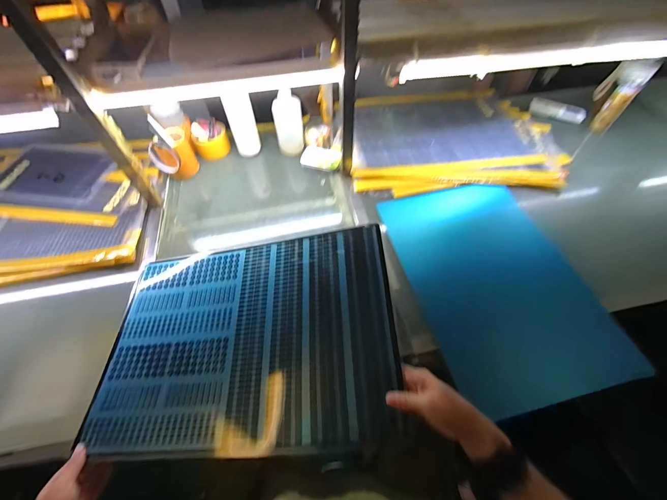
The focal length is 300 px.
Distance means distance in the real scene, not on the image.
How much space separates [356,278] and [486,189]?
19.57 inches

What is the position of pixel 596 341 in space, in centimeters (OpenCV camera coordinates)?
(48.6, 16.9, 55.1)

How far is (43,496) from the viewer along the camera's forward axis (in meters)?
0.379

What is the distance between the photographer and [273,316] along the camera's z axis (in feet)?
1.697

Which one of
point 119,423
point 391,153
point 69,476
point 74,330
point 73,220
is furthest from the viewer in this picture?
point 391,153

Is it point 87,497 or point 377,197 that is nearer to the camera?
point 87,497

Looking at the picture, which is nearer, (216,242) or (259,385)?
(259,385)

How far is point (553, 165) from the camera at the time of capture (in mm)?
824

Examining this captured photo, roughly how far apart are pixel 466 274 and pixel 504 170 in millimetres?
298

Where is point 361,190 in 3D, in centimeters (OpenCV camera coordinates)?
(7.5, -15.8, 79.3)

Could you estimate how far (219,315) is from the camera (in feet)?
1.778

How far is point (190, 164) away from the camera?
2.660 feet

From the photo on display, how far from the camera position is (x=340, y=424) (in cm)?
42.2

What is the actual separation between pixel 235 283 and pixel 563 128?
1.262 metres

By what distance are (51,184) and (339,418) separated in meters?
0.918

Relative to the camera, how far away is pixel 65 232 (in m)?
0.679

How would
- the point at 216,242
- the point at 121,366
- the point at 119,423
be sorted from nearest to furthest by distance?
the point at 119,423
the point at 121,366
the point at 216,242

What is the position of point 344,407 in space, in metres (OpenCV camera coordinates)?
(0.016, 0.228, 0.429)

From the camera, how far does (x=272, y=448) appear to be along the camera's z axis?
42.2 centimetres

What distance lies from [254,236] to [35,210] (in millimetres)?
596

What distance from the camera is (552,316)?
0.630m

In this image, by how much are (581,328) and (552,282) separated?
0.340 feet

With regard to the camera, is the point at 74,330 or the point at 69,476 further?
the point at 74,330
